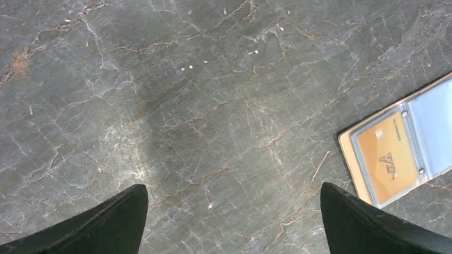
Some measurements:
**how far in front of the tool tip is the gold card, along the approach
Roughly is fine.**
12 centimetres.

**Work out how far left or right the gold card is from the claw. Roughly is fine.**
Right by 16 centimetres.

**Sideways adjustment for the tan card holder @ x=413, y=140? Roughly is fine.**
Right by 19 centimetres.

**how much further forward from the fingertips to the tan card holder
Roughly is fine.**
13 centimetres.

